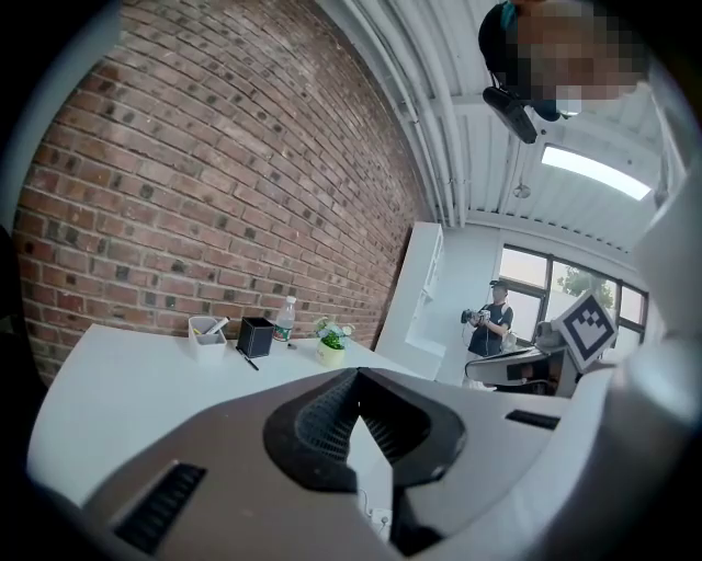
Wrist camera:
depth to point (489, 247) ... 2.1 metres
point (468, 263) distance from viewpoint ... 2.2 metres
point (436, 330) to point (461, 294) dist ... 0.6 metres
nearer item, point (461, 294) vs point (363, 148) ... point (363, 148)
